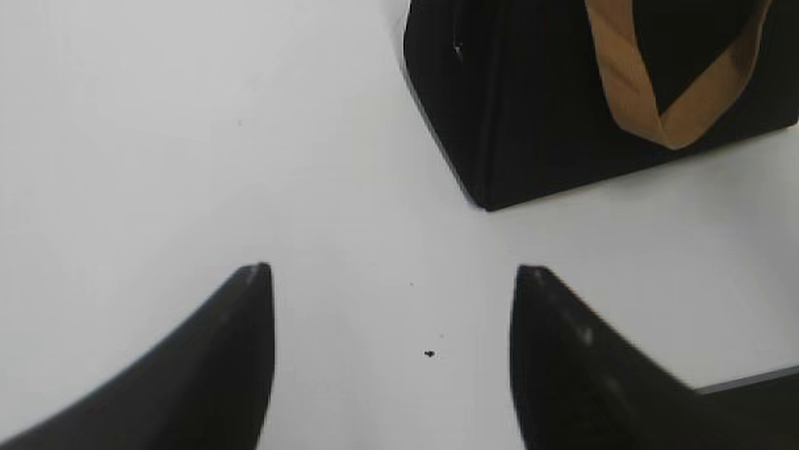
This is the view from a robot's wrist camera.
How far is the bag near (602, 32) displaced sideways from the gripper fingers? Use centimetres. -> 10.5cm to the right
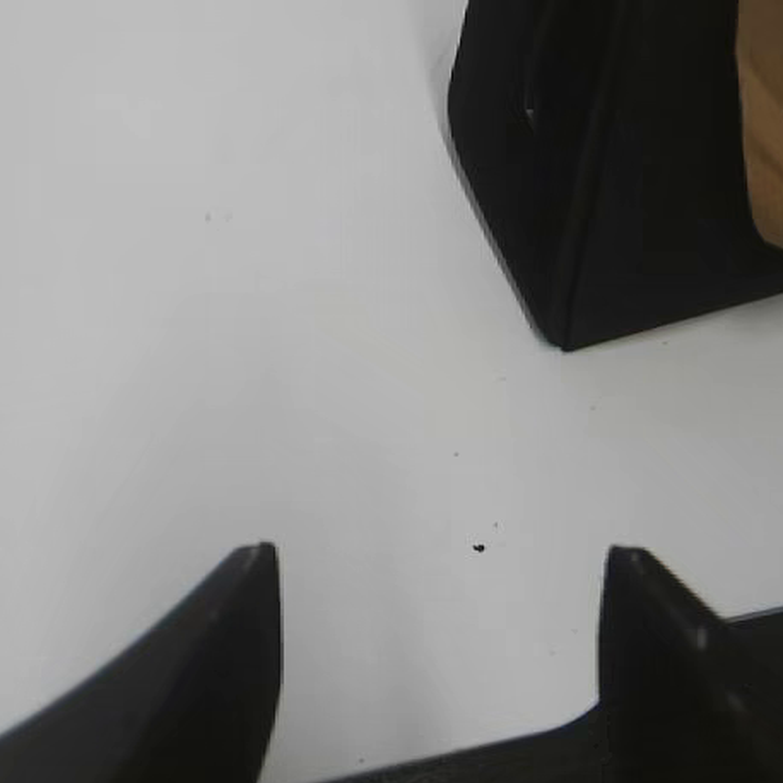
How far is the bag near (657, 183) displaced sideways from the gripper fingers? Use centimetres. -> 7.8cm to the right
